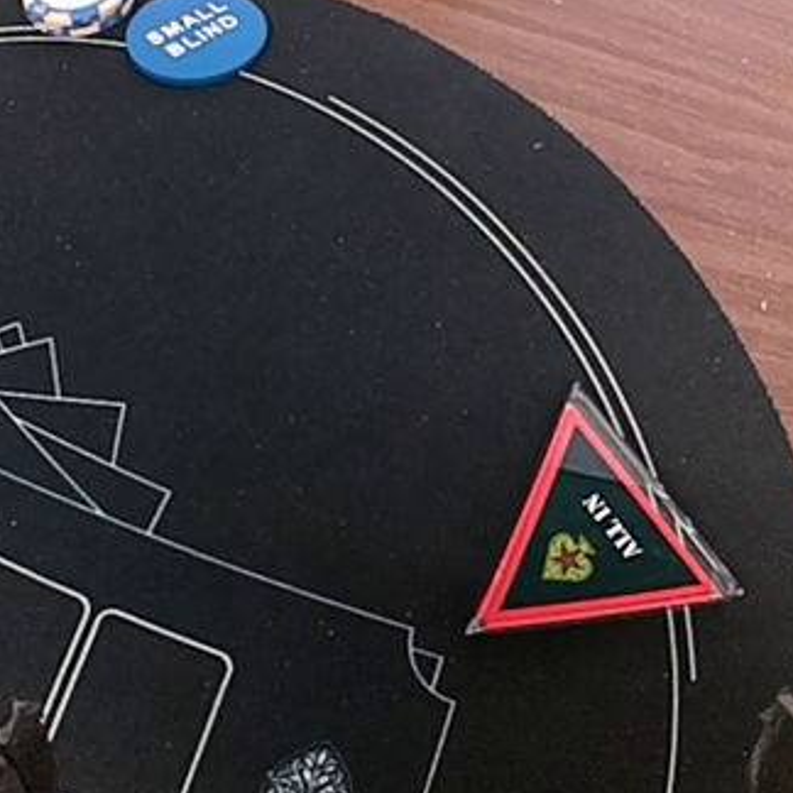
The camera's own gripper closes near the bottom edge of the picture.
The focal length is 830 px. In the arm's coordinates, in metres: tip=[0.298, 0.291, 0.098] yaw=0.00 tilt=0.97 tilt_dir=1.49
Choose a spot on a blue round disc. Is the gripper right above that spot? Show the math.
Blue round disc: at (197, 35)
Where the gripper would land: (373, 775)
Error right in the image ~ -0.062 m
Error up in the image ~ 0.220 m
Image right, in the arm's axes = (cos(yaw), sin(yaw)) = (cos(0.00), sin(0.00)) = (1.000, 0.000)
Image up, in the arm's axes = (-sin(yaw), cos(yaw)) = (0.000, 1.000)
Move = error right * image right + error up * image up = -0.062 * (1.000, 0.000) + 0.220 * (0.000, 1.000) = (-0.062, 0.220) m
Goal = tip + move = (0.298, 0.291) + (-0.062, 0.220) = (0.236, 0.511) m
Distance to move = sqrt((-0.062)**2 + 0.220**2) = 0.229 m
Lined up (within 0.02 m)? 0.229 >= 0.02, so no
